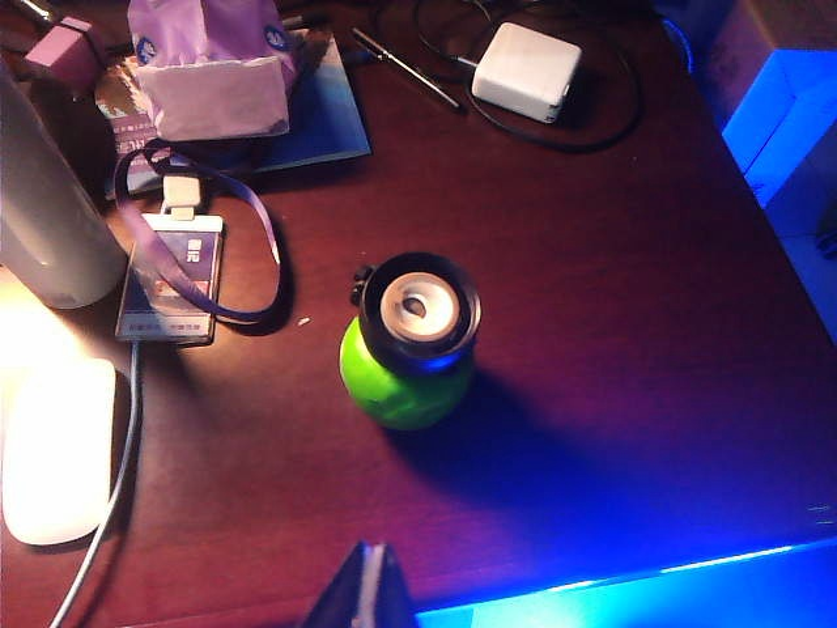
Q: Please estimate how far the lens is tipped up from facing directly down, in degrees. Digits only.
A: 30
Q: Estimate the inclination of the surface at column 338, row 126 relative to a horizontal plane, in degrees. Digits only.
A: 7
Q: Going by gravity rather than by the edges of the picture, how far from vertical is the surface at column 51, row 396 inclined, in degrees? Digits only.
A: 84
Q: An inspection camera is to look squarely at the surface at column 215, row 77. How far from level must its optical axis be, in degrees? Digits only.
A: 4
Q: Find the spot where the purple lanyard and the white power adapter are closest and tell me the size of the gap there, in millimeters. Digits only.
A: 211
